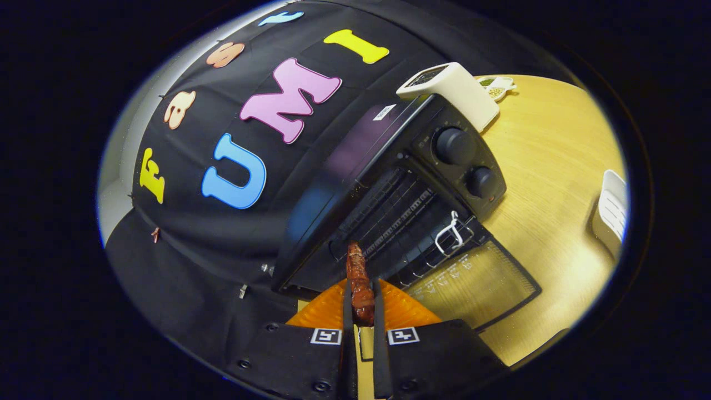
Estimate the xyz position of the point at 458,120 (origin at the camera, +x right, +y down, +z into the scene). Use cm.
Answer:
(8.3, -8.5, 12.2)

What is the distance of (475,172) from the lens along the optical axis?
6.06 inches

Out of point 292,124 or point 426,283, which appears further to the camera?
point 292,124

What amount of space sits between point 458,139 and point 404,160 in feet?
0.170

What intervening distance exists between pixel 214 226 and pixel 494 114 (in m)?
1.109

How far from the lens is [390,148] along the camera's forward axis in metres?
0.132

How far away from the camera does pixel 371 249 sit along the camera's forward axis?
0.323 m

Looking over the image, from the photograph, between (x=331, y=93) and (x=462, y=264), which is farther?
(x=331, y=93)

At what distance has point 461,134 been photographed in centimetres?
12.2

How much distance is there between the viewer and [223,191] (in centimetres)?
63.8

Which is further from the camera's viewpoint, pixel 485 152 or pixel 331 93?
pixel 331 93

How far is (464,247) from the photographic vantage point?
19.5 cm

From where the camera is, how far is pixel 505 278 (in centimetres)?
14.6

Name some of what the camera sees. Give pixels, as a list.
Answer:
- reddish-brown sausage (359, 277)
- toaster oven (389, 183)

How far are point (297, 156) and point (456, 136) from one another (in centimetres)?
63.9

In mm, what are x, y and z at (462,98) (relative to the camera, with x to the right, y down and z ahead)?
(173, -213, 217)

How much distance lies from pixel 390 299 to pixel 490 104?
38.6 centimetres

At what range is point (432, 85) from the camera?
20.9cm
